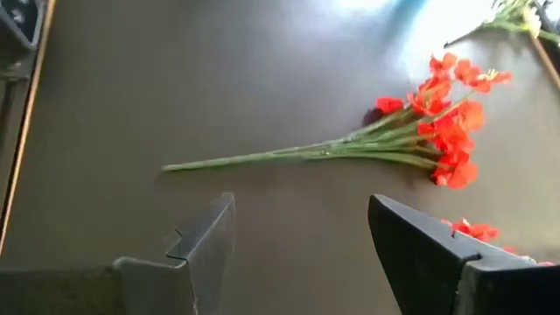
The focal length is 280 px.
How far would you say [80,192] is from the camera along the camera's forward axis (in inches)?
8.10

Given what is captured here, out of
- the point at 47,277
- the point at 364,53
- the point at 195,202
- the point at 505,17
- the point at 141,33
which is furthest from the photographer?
the point at 505,17

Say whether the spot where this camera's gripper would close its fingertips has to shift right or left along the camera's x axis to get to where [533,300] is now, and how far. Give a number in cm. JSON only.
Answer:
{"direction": "right", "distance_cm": 3.1}

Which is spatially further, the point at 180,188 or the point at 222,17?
the point at 222,17

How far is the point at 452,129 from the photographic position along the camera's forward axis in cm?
28.0

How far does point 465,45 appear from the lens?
1.447ft

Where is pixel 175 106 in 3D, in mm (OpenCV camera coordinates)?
(-98, -46, 252)

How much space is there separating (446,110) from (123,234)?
12.45 inches

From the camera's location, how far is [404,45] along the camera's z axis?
0.390m

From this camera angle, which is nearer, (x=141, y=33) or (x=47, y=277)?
(x=47, y=277)

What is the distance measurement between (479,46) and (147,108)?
496 millimetres

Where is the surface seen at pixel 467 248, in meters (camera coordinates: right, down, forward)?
(0.043, 0.021, 0.067)

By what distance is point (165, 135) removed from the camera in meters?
0.240

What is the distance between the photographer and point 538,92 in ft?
1.494

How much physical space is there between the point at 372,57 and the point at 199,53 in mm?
212

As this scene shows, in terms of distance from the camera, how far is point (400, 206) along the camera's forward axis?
3.69 inches

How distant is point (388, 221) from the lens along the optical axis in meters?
0.092

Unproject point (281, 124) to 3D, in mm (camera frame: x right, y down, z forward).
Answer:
(-4, -32, 278)

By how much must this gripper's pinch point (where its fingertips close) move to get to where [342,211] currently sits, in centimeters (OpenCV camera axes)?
(4.3, 3.1, 15.5)

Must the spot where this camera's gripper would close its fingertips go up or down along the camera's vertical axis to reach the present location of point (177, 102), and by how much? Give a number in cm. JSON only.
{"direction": "up", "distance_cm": 6.8}

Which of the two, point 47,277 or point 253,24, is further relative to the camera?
point 253,24

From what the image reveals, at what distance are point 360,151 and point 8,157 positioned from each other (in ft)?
0.938

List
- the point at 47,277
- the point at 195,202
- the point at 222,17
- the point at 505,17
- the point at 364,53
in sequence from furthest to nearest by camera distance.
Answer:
the point at 505,17, the point at 364,53, the point at 222,17, the point at 195,202, the point at 47,277

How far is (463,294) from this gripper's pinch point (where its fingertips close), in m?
0.056

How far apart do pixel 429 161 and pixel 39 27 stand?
373mm

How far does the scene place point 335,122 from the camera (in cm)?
30.0

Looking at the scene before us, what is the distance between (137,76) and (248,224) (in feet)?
0.536
